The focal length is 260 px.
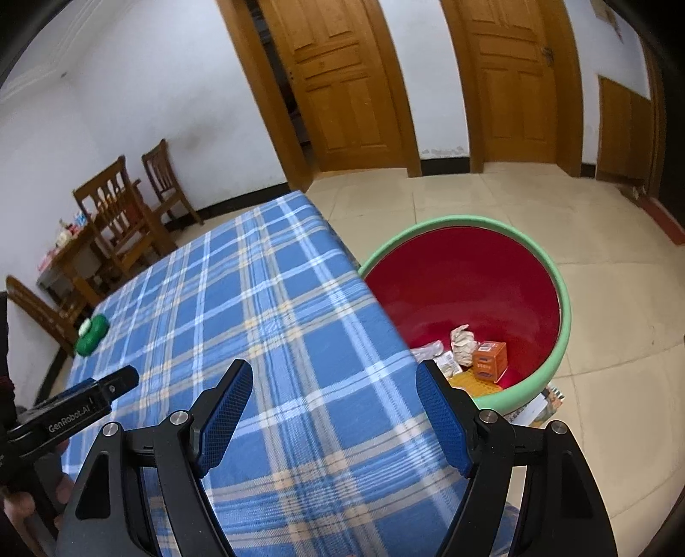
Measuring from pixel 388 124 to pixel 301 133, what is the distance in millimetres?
877

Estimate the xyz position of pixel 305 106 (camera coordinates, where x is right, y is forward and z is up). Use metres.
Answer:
(-0.256, 1.744, 1.509)

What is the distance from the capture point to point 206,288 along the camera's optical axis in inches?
12.69

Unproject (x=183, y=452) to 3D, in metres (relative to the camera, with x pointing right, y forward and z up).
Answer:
(-0.044, 0.057, -0.046)

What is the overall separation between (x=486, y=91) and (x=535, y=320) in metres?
1.914

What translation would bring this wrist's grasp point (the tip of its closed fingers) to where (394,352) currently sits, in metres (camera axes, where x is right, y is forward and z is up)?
(0.040, 0.052, -0.006)

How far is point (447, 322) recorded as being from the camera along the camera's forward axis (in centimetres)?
42.4

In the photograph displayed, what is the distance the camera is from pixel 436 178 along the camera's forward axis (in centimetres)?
157.5

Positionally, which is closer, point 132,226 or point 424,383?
point 424,383

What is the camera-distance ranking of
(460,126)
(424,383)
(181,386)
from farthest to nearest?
(460,126), (181,386), (424,383)

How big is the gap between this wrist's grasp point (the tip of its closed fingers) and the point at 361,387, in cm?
5.1

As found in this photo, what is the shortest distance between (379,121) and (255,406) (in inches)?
78.62

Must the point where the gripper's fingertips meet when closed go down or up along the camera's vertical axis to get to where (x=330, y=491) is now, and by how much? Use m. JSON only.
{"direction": "down", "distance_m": 0.080}

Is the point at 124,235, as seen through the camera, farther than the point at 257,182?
No

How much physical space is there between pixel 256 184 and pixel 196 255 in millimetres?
1779

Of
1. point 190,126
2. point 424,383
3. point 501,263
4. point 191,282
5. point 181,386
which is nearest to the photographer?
point 424,383

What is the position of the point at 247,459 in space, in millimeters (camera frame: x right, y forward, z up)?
(-62, 150, -116)

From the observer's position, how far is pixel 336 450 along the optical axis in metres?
0.142

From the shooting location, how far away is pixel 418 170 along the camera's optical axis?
1627 millimetres

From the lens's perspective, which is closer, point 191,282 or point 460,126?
point 191,282

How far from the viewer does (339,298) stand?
0.236 metres

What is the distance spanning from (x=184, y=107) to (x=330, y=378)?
2306mm

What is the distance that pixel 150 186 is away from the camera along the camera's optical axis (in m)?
2.002

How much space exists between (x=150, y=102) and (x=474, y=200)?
2.601 metres

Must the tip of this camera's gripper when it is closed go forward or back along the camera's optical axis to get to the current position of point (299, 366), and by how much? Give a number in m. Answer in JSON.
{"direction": "forward", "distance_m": 0.067}

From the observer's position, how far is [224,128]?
159.0 cm

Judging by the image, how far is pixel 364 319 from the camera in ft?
0.693
